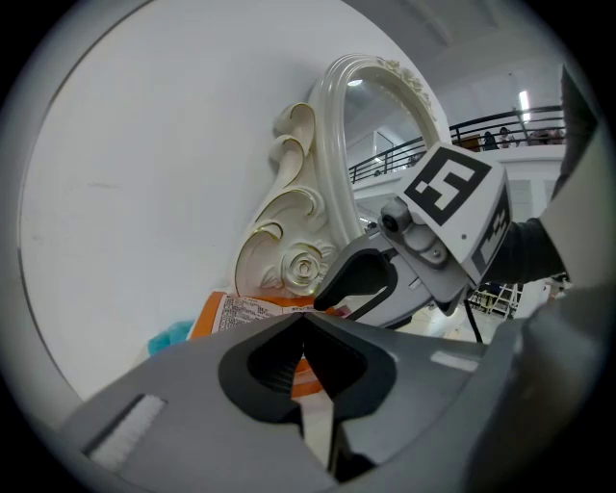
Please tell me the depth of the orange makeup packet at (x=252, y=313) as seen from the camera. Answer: 12.7 cm
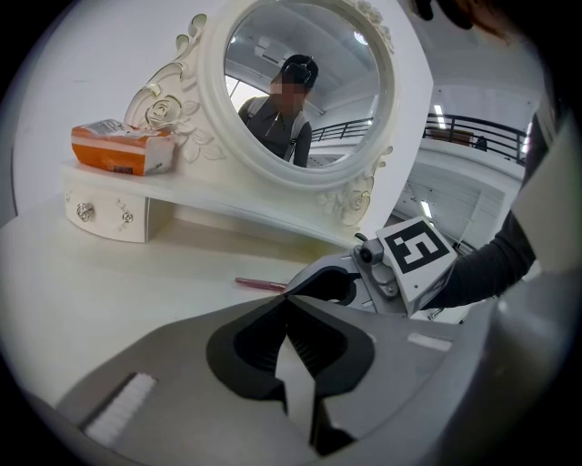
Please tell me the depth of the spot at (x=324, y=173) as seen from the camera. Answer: 30.5 cm
